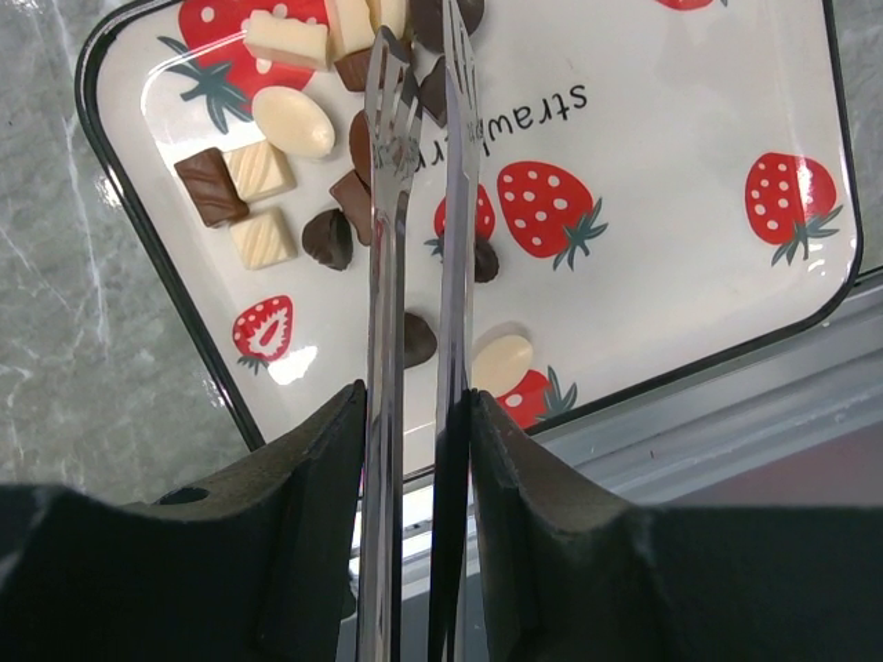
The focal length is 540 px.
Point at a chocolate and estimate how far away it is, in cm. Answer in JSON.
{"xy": [203, 173], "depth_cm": 25.2}
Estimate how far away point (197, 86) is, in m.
0.26
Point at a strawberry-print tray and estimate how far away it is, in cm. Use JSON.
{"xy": [669, 214], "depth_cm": 29.3}
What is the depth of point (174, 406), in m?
0.30
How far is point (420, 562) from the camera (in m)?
0.34
